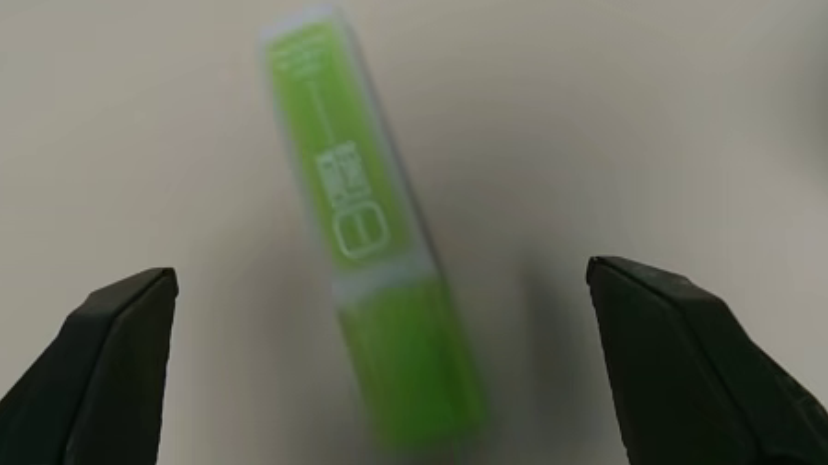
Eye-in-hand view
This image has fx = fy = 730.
longest extent of the light green highlighter @ <399, 321> = 11cm
the light green highlighter @ <399, 321> camera distance = 17cm
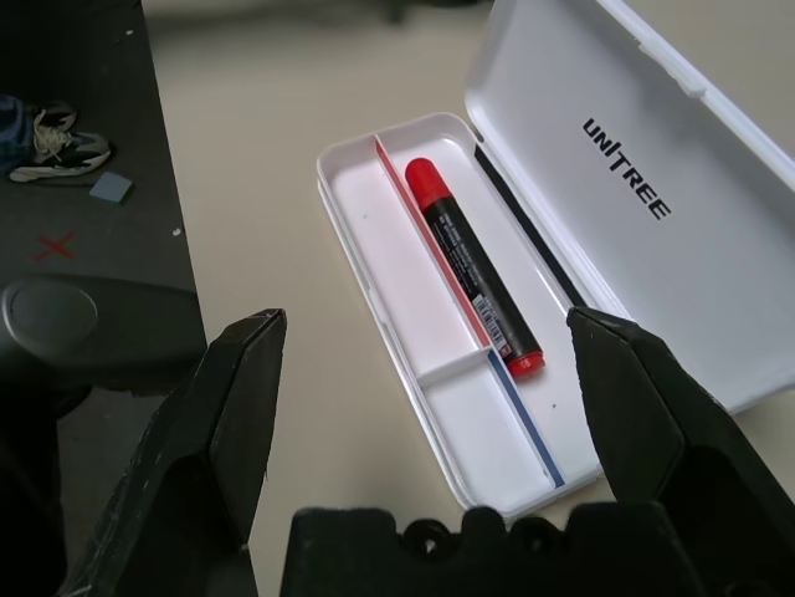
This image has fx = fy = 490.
the marker @ <512, 336> camera distance = 20cm
